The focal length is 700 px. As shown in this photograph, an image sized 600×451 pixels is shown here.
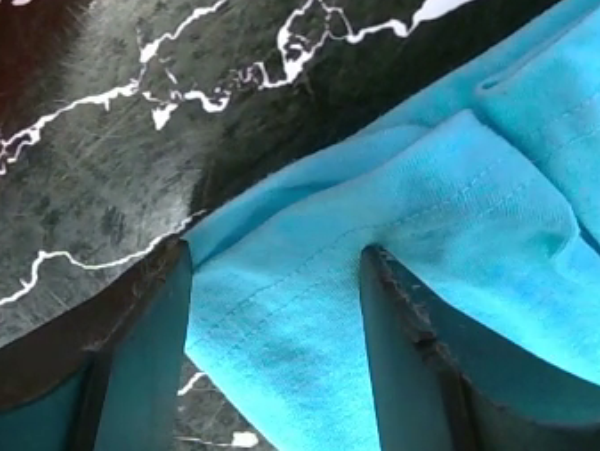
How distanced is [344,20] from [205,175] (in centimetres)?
4.5

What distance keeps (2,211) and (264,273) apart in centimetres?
6.4

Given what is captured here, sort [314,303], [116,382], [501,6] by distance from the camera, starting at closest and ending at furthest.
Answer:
[116,382] → [501,6] → [314,303]

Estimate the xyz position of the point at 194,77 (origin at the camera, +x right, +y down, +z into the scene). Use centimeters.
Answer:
(-2.2, -3.1, 14.5)

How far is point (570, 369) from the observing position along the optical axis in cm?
15.6

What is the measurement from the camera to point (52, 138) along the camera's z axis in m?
0.15

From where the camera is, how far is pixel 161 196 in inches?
6.13

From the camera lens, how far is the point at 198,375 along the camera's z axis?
0.566 feet

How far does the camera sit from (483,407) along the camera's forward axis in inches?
2.84

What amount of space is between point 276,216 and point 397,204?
0.03 metres

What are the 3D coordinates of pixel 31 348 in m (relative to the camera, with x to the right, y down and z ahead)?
(-0.035, 0.016, 0.090)

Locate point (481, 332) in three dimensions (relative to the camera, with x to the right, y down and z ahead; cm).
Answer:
(2.6, 1.5, 10.1)

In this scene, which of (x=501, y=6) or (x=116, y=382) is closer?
(x=116, y=382)

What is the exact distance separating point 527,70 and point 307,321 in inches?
2.81

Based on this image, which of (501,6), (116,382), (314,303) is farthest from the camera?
(314,303)

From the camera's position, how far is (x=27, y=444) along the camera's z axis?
0.06m

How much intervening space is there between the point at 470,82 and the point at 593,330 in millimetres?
60

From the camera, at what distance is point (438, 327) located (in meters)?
0.10

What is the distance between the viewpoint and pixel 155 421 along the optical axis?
0.12m

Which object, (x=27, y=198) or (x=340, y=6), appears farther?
(x=27, y=198)

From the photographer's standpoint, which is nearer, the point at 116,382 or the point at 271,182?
the point at 116,382

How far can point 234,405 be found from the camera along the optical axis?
175 mm
